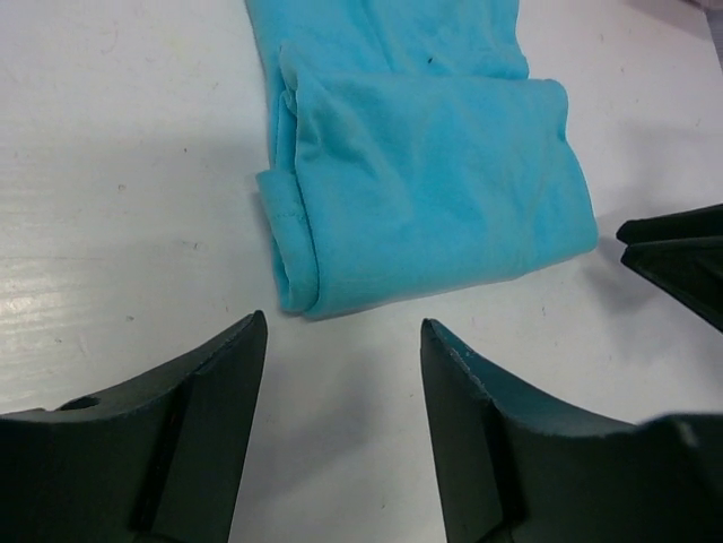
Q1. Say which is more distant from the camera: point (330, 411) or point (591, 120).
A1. point (591, 120)

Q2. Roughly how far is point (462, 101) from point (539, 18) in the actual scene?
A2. about 18.3cm

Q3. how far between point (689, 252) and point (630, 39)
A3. about 29.4cm

